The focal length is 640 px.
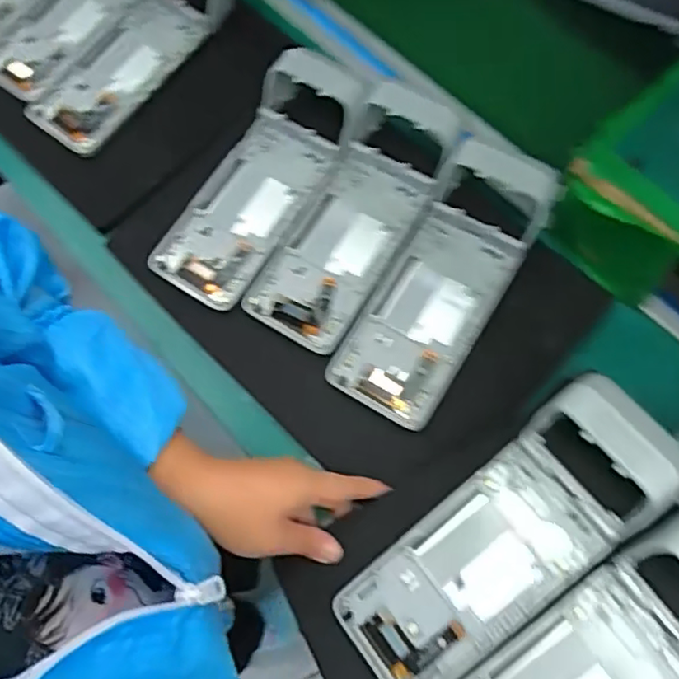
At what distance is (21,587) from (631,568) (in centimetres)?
32.2

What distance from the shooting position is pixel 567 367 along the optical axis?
45.4cm

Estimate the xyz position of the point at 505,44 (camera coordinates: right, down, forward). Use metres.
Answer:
(0.164, -0.291, 0.634)

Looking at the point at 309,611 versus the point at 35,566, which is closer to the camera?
the point at 35,566

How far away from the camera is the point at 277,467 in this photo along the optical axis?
1.334 ft

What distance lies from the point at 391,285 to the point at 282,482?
0.584ft

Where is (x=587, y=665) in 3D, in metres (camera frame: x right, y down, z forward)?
(0.143, 0.188, 0.367)

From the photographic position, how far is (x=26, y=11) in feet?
2.069

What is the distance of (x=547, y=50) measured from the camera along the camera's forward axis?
613mm

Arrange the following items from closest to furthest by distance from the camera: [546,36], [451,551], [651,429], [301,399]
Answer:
[651,429]
[451,551]
[301,399]
[546,36]

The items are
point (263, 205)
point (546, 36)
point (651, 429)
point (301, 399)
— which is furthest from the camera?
point (546, 36)

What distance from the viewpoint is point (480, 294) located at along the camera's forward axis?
0.482 meters

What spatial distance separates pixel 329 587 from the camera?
410mm

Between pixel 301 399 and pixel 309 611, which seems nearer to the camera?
pixel 309 611

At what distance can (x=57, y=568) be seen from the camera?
264 mm

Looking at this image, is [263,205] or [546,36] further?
[546,36]

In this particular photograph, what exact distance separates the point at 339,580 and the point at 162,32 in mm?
497

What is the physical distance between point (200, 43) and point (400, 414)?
380mm

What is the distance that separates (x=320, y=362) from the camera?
47.8 cm

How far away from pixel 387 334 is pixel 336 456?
0.098 meters

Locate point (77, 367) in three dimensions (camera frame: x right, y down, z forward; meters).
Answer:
(-0.153, 0.017, 0.373)

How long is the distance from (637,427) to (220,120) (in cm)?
41.3

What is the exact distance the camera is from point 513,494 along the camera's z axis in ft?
1.326
